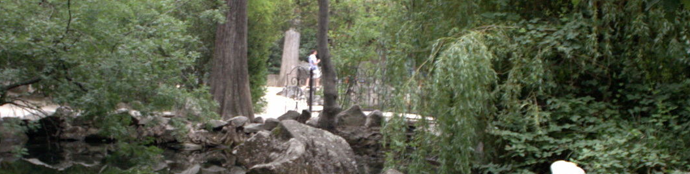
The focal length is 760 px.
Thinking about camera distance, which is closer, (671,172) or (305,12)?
(671,172)

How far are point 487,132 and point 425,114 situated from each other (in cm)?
65

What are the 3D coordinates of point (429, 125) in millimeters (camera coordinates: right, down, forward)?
(904, 415, 8206)

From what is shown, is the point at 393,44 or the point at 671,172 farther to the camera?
the point at 393,44

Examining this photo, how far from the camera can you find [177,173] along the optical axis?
953 cm

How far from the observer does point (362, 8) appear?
59.3ft

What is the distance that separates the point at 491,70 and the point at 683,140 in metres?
1.84

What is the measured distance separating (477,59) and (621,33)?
5.03 ft

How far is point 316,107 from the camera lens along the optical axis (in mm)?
17342

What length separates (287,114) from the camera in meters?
14.4

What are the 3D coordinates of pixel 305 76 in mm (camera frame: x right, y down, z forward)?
(-1156, -306, 22296)

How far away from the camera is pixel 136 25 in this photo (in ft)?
35.2

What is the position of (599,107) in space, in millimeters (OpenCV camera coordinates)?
(2553, 211, 7707)

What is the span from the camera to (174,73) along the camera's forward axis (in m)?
10.9

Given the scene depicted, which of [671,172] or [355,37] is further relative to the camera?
[355,37]

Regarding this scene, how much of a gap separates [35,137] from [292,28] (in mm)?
14223

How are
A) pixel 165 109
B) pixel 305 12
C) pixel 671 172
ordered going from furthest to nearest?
pixel 305 12
pixel 165 109
pixel 671 172

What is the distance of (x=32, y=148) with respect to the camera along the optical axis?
1150 cm

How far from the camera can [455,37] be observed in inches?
311

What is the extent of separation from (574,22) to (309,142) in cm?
305

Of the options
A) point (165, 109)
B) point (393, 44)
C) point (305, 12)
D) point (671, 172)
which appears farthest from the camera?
point (305, 12)

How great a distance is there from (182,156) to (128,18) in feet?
7.20

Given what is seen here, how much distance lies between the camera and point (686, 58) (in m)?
7.05
